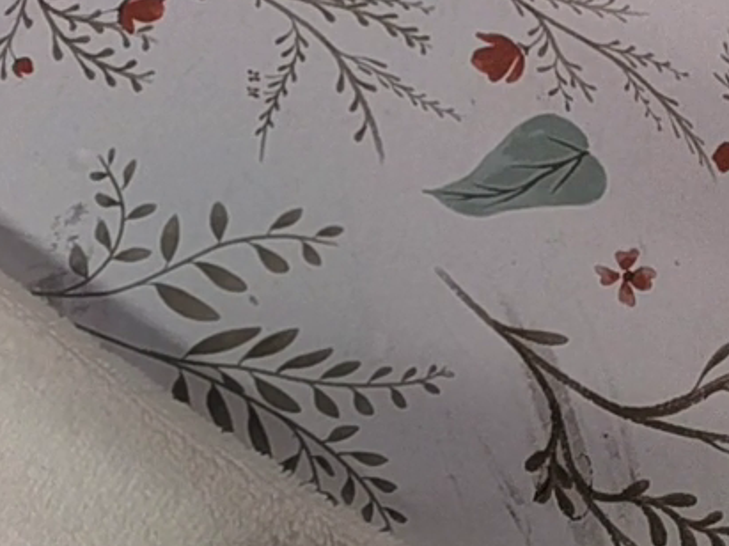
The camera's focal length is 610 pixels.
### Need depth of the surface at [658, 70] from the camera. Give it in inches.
4.5 inches

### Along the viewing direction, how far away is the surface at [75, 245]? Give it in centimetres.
10.9 centimetres

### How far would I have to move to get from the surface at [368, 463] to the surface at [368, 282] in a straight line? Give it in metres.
0.031 metres

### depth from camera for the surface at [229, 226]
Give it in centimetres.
10.9 centimetres

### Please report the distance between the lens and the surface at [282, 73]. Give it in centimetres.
11.5 centimetres

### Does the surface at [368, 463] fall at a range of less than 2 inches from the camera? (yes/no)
No

